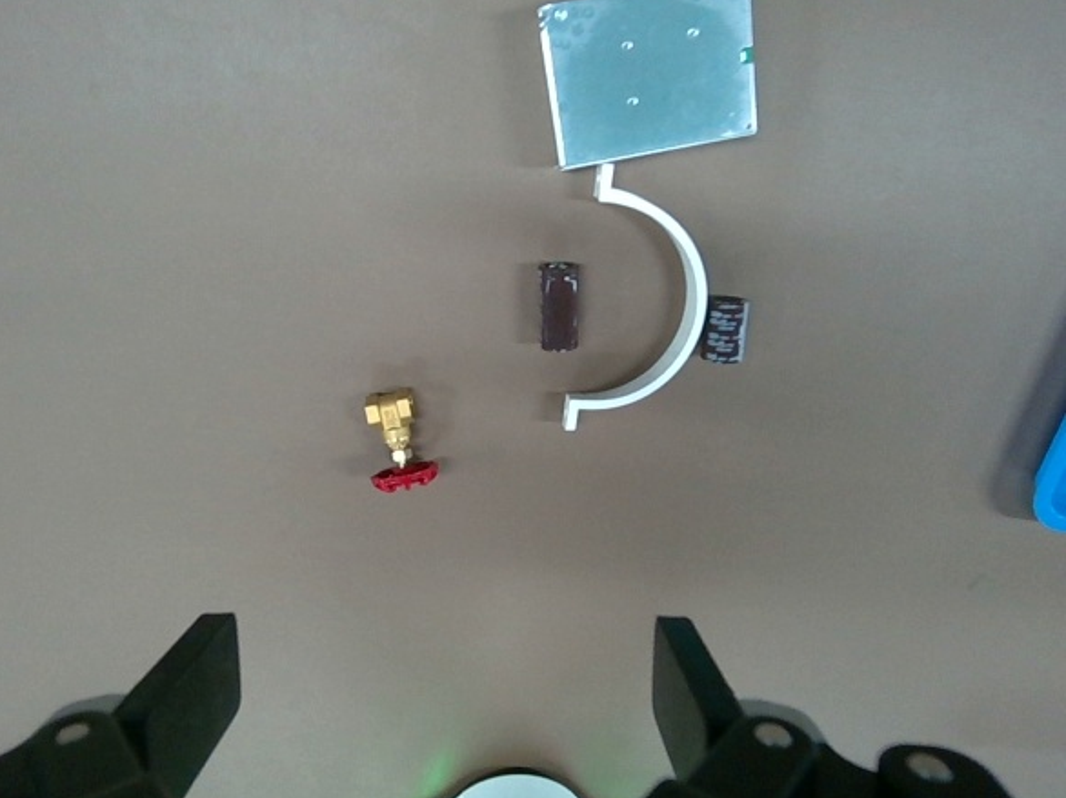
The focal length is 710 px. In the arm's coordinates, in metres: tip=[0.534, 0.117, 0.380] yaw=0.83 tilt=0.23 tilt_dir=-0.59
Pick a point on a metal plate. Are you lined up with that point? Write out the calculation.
Metal plate: at (648, 64)
Going straight down, the gripper lands at: (456, 314)
Error right in the picture: about 0.126 m
Error up in the picture: about 0.166 m
Picture right, in the arm's axes = (cos(yaw), sin(yaw)) = (cos(0.83), sin(0.83)) = (0.675, 0.738)
Picture up, in the arm's axes = (-sin(yaw), cos(yaw)) = (-0.738, 0.675)
Move = error right * picture right + error up * picture up = 0.126 * (0.675, 0.738) + 0.166 * (-0.738, 0.675) = (-0.037, 0.205) m
Target = tip + move = (0.534, 0.117) + (-0.037, 0.205) = (0.497, 0.322) m
Distance to move = sqrt((-0.037)^2 + 0.205^2) = 0.208 m
Lined up (within 0.02 m)? 0.208 >= 0.02, so no
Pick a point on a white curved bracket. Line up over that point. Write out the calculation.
White curved bracket: at (679, 349)
Going straight down, the gripper lands at: (456, 314)
Error right in the picture: about 0.166 m
Error up in the picture: about -0.027 m
Picture right, in the arm's axes = (cos(yaw), sin(yaw)) = (cos(0.83), sin(0.83)) = (0.675, 0.738)
Picture up, in the arm's axes = (-sin(yaw), cos(yaw)) = (-0.738, 0.675)
Move = error right * picture right + error up * picture up = 0.166 * (0.675, 0.738) + (-0.027) * (-0.738, 0.675) = (0.132, 0.104) m
Target = tip + move = (0.534, 0.117) + (0.132, 0.104) = (0.666, 0.221) m
Distance to move = sqrt(0.132^2 + 0.104^2) = 0.168 m
Lined up before the move (within 0.02 m)? 0.168 >= 0.02, so no
